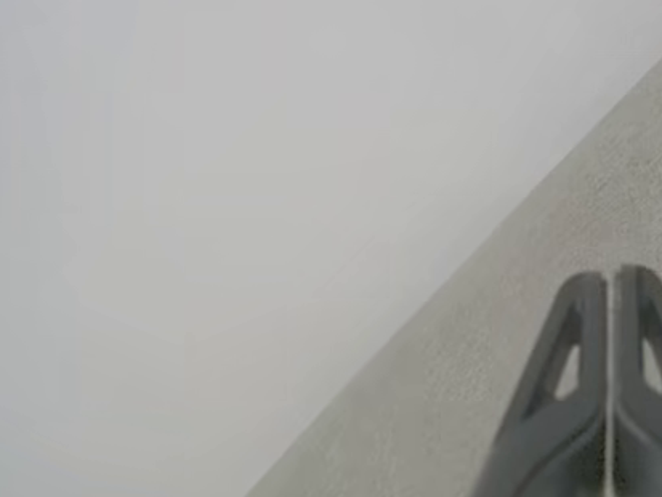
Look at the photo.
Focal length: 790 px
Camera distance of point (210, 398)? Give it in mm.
920
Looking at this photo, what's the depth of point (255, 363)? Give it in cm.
88.7
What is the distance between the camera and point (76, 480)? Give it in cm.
98.7
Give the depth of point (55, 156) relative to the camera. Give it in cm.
73.9
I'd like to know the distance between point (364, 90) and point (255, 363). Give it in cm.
33.6
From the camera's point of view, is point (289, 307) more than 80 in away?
No.
